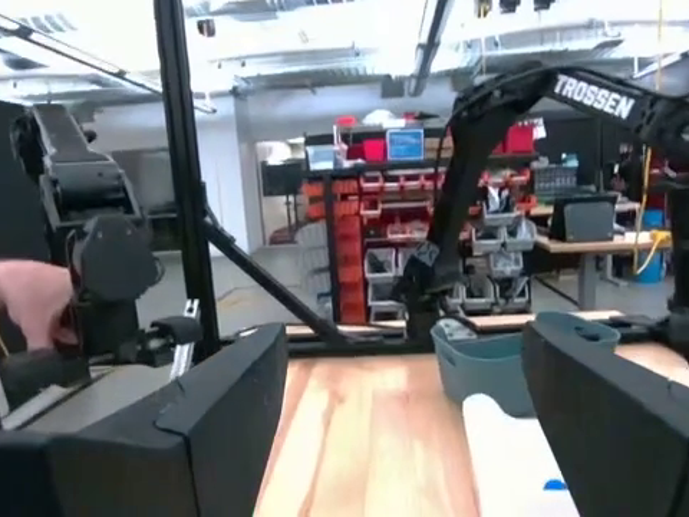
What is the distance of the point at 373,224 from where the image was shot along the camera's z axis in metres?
2.547

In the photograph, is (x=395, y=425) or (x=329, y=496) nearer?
(x=329, y=496)

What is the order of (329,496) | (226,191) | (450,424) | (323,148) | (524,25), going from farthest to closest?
1. (226,191)
2. (524,25)
3. (323,148)
4. (450,424)
5. (329,496)

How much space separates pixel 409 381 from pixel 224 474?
60.0cm

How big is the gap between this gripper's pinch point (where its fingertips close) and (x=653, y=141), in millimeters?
459

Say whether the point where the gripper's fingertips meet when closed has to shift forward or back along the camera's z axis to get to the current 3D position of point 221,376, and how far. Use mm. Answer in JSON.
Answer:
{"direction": "back", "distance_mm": 32}

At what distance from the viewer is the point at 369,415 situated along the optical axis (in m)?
0.557

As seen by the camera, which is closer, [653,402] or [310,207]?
[653,402]

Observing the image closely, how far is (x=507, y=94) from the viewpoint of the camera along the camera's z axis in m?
0.562

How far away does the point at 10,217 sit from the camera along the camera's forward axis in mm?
2706

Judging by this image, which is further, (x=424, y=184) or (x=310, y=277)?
(x=310, y=277)

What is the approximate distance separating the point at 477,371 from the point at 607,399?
0.455m

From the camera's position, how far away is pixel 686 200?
1.409ft

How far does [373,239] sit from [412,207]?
0.284 meters

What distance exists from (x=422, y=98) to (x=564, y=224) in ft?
10.962

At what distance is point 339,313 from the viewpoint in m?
2.813

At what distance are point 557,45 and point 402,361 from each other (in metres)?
4.879

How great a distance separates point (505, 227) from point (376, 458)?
1919 millimetres

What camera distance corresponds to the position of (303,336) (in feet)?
2.656

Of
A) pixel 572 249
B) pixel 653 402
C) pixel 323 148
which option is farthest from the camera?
pixel 323 148

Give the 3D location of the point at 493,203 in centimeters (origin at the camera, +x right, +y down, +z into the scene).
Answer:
(71.3, -26.4, 220.1)

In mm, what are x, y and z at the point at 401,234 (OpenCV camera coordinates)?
(291, -120, 2367)

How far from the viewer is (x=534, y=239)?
221.0 cm

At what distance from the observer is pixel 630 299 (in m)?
3.545

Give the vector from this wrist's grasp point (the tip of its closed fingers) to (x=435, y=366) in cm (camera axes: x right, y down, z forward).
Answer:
(12.3, 14.3, 57.8)

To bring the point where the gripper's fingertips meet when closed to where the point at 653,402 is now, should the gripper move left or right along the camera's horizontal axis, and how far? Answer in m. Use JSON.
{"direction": "right", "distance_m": 0.031}

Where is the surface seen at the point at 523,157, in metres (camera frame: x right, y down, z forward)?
(0.851, -0.481, 2.179)
